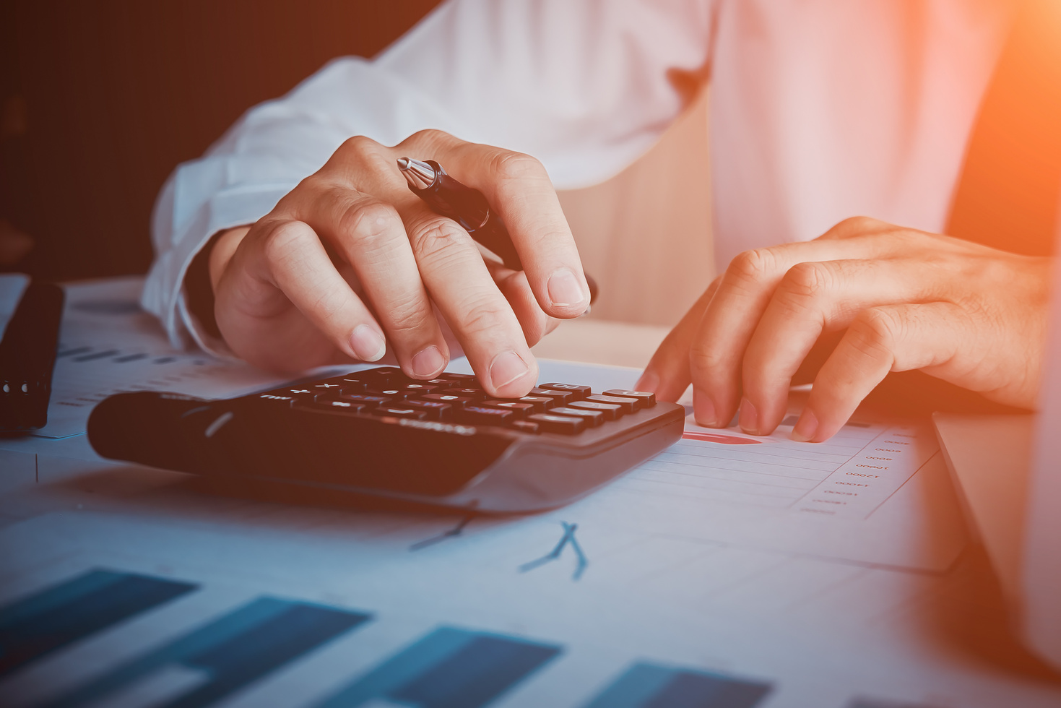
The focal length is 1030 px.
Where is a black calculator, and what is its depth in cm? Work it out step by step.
Pixel: (398, 438)
Edges: (88, 430), (678, 438)
Apparent size = sqrt((678 - 88)**2 + (438 - 430)**2) = 590 px
Real size ~ 16.2 cm
Depth = focal length * real size / apparent size = 1030 * 16.2 / 590 = 28.3 cm
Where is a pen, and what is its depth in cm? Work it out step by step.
Pixel: (466, 210)
Edges: (398, 160), (591, 302)
Apparent size = sqrt((591 - 398)**2 + (302 - 160)**2) = 240 px
Real size ~ 9.2 cm
Depth = focal length * real size / apparent size = 1030 * 9.2 / 240 = 39.5 cm
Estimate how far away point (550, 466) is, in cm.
27.4
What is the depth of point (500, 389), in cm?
34.3
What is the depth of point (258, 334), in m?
0.464
